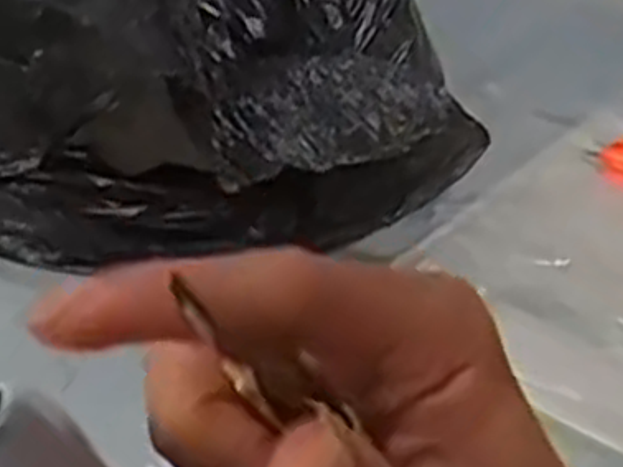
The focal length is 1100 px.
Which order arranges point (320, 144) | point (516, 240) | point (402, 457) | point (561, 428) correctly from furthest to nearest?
point (516, 240) > point (320, 144) > point (561, 428) > point (402, 457)

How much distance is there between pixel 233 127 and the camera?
2.364ft

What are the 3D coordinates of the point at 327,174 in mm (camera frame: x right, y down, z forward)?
(10, -38, 702)

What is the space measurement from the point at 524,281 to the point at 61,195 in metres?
0.324

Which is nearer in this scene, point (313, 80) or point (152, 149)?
point (313, 80)

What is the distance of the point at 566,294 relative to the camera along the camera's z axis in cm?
75.5

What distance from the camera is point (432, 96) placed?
0.702 m

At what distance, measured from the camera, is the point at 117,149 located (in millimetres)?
871

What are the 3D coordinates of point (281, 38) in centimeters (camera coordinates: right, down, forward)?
(-2.3, -14.8, 83.1)

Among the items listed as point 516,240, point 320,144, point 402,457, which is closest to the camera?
point 402,457

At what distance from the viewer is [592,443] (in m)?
0.616

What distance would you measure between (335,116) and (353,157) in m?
0.037

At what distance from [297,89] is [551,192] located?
0.757 ft

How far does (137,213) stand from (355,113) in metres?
0.158

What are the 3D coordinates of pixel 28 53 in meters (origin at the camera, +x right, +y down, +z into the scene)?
(-0.217, -0.138, 0.834)

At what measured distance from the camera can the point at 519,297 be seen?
76.9cm

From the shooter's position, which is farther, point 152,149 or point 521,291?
point 152,149

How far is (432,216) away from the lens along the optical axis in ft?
2.675

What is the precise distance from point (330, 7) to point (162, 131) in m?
0.162

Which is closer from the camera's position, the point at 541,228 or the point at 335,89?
the point at 335,89

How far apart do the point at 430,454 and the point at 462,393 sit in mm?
13

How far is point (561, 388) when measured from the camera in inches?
24.70

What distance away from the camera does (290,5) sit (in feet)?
2.845
